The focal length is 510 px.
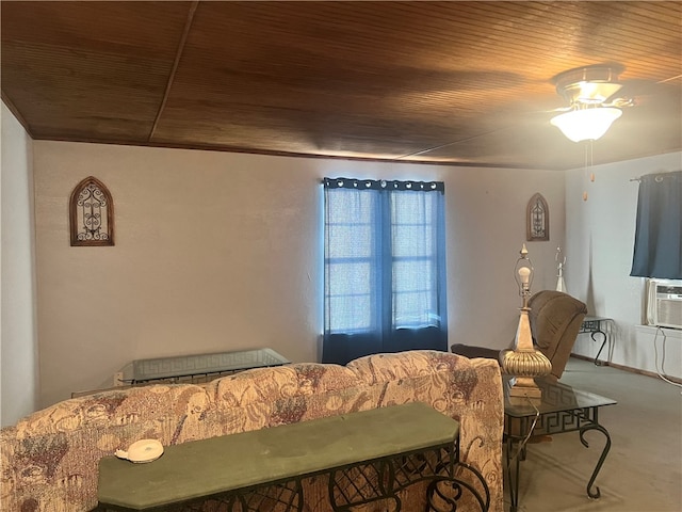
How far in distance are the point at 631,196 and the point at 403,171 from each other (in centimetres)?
234

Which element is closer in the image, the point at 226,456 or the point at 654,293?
the point at 226,456

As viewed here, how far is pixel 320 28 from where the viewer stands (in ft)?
5.72

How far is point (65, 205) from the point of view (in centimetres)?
381

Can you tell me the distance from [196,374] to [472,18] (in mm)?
3087

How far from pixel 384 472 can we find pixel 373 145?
2.87 m

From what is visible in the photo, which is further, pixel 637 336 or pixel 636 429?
pixel 637 336

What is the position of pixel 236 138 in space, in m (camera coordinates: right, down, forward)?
(-0.80, -0.90, 3.88)

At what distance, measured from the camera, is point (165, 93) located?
2.58 m

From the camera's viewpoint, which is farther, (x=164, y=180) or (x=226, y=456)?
(x=164, y=180)

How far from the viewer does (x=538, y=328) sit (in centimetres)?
385

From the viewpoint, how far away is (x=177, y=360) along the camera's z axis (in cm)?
410

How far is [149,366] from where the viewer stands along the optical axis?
13.0 ft

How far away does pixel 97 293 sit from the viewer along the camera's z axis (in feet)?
13.0

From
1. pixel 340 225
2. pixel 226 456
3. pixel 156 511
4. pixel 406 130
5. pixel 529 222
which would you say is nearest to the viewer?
pixel 156 511

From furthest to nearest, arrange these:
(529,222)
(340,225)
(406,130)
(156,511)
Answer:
(529,222) → (340,225) → (406,130) → (156,511)

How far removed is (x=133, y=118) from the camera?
3172 millimetres

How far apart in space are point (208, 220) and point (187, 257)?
0.36 metres

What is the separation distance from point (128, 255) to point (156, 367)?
36.0 inches

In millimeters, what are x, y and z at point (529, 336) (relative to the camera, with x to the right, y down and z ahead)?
(1038, 444, 2791)

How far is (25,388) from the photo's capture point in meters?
3.13

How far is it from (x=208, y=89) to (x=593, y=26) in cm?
170

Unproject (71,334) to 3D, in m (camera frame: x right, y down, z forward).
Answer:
(-2.07, 0.60, 3.89)
